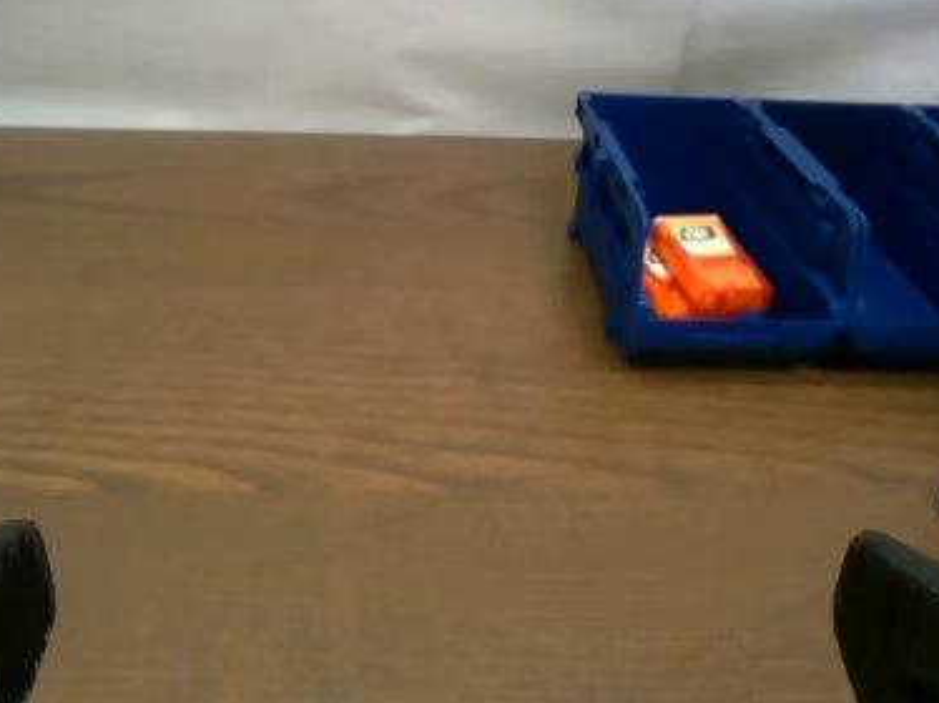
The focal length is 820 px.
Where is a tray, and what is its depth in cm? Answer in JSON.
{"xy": [847, 252], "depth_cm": 35.9}
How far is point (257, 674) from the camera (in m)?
0.254
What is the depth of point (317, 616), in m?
0.272
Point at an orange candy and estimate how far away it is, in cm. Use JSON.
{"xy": [704, 264], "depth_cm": 38.3}
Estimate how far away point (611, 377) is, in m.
0.384
